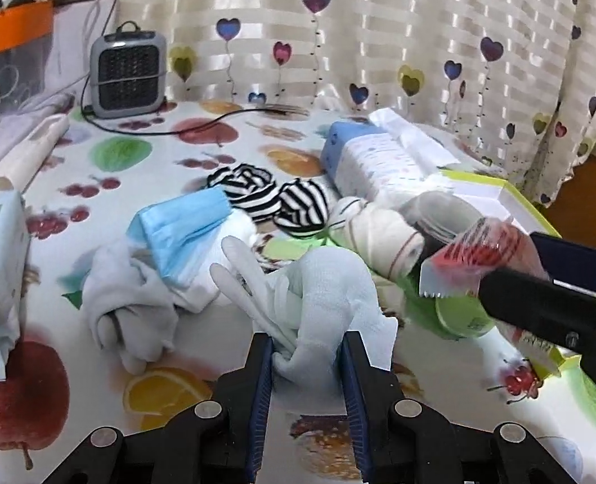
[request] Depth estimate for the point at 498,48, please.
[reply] About 67.1 cm.
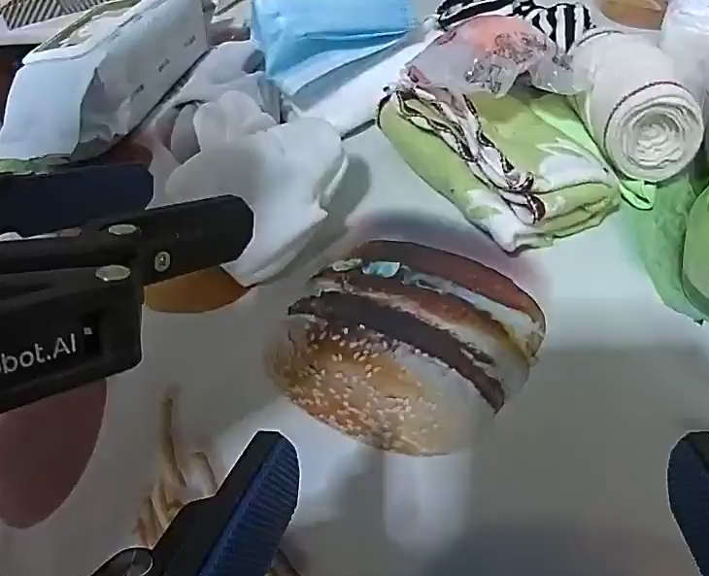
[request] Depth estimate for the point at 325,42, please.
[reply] About 27.6 cm.
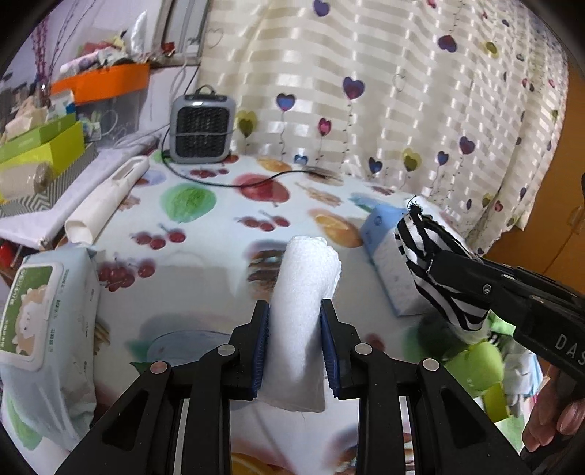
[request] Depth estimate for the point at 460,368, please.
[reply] About 15.0 cm.
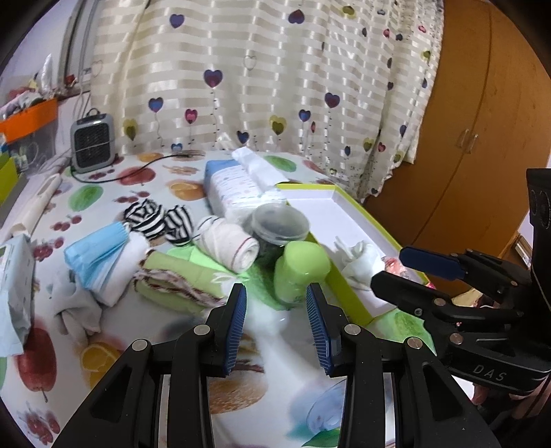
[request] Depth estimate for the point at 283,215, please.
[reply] About 26.1 cm.
